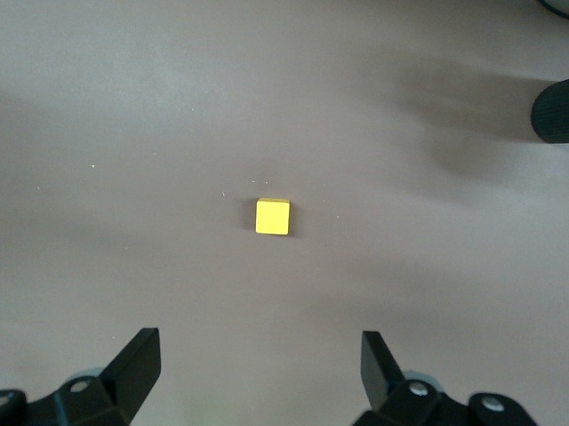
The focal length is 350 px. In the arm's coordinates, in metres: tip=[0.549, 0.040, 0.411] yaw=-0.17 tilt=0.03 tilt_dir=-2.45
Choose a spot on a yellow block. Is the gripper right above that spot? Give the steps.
Yellow block: pixel (273, 210)
Spot straight below the gripper: (281, 220)
Gap right in the image ≈ -0.013 m
Gap up in the image ≈ 0.015 m
Image right, in the arm's axes = (cos(yaw), sin(yaw)) = (cos(-0.17), sin(-0.17)) = (0.986, -0.169)
Image up, in the arm's axes = (-sin(yaw), cos(yaw)) = (0.169, 0.986)
Move = gap right * image right + gap up * image up = -0.013 * (0.986, -0.169) + 0.015 * (0.169, 0.986) = (-0.010, 0.017) m
Goal = tip + move = (0.549, 0.040) + (-0.010, 0.017) = (0.539, 0.057) m
Distance to move = sqrt((-0.010)^2 + 0.017^2) = 0.01972 m
Lined up (within 0.02 m)? 0.01972 < 0.02, so yes
